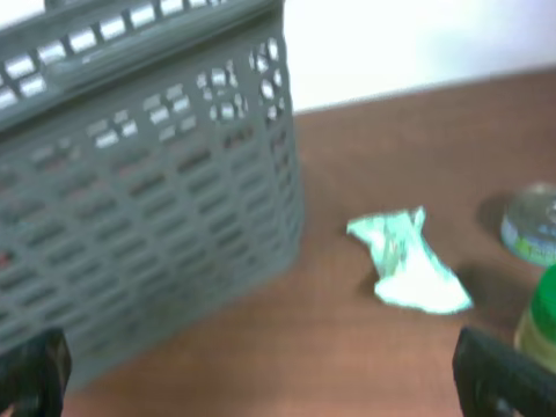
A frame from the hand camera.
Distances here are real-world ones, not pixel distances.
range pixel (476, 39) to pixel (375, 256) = 39.0 centimetres.
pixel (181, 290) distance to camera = 35.1 centimetres.
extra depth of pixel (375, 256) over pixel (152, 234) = 10.3 centimetres.
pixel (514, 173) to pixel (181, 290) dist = 39.4 centimetres.
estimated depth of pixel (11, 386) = 7.1 centimetres.
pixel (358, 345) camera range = 34.2 centimetres.
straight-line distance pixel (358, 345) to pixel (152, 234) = 20.6 centimetres.
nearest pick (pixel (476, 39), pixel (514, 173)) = Pixel (514, 173).
